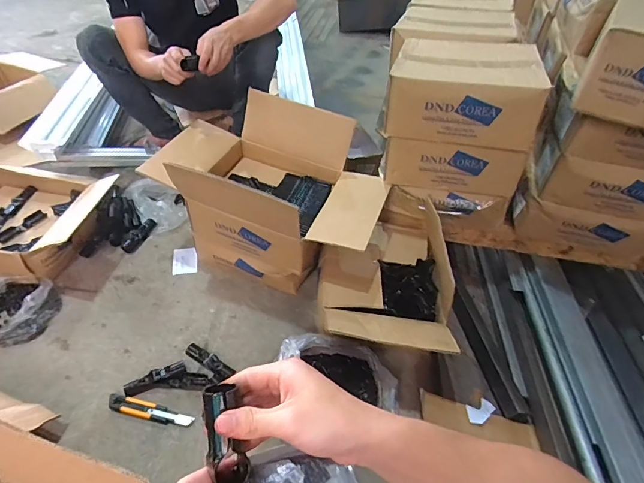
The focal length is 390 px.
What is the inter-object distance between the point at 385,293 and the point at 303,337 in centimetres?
22.1

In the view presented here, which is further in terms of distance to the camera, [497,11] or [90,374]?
[497,11]

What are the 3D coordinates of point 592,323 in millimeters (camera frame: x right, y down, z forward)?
(677, 206, 964)

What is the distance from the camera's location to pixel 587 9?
0.905 meters

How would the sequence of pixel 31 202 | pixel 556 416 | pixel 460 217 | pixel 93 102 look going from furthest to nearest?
pixel 93 102 > pixel 31 202 > pixel 460 217 > pixel 556 416

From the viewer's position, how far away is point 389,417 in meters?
0.325

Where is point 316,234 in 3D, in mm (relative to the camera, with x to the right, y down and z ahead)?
(-11, -17, 864)

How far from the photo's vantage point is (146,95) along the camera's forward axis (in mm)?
1271

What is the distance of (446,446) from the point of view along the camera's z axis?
1.066 ft

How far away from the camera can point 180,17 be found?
1.169 meters

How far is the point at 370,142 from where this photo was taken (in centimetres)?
146.6

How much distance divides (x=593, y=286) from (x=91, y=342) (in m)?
1.277

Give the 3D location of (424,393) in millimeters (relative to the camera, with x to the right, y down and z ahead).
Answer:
(213, 315, 798)

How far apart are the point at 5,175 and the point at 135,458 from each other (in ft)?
2.967

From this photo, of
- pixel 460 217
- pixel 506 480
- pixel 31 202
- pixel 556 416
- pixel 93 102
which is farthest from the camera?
pixel 93 102

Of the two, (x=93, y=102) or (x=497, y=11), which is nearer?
(x=497, y=11)

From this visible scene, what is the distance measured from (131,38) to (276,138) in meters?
0.545

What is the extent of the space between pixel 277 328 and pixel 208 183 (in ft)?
1.329

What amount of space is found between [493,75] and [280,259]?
0.613 meters

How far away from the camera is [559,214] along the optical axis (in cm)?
92.6

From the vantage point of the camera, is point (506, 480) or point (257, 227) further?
point (257, 227)

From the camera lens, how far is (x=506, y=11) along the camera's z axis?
1044 millimetres

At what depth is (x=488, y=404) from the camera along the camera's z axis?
32.87 inches
